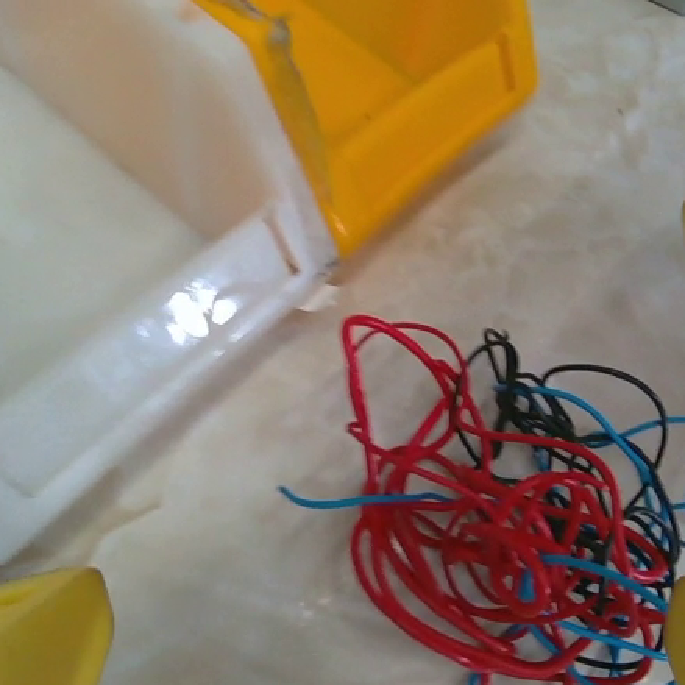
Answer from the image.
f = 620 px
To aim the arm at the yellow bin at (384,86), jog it 0.1 in to the left and 2.8 in up.
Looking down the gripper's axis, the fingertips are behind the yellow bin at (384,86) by 8.6 in.
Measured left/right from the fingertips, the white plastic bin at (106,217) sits 3.8 in to the left.
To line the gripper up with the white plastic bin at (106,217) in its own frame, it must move 1.2 in up.
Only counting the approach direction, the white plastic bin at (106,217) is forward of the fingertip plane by 5.6 in.
